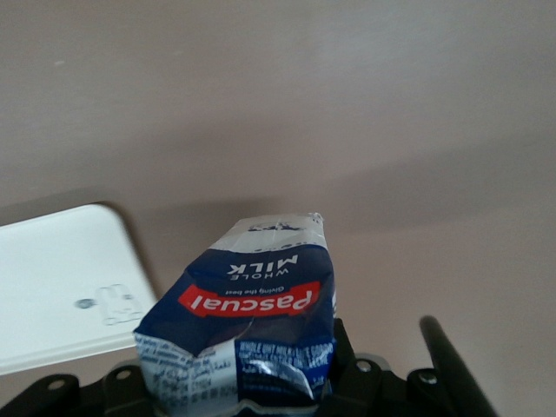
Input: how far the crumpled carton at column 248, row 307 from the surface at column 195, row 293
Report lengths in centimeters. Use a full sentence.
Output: The Euclidean distance from the crumpled carton at column 248, row 307 to the surface at column 195, row 293 measures 2.5 cm.
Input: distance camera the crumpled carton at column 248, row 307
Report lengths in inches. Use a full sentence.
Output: The crumpled carton at column 248, row 307 lies at roughly 4.8 in from the camera.
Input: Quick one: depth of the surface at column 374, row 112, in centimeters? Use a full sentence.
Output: The surface at column 374, row 112 lies at roughly 39.3 cm from the camera.
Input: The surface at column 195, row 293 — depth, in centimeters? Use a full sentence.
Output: Along the camera's viewing axis, the surface at column 195, row 293 is 13.3 cm out.
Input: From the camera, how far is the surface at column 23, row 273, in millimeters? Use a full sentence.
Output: The estimated depth of the surface at column 23, row 273 from the camera is 451 mm.
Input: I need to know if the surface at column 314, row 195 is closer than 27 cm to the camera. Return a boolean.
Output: False
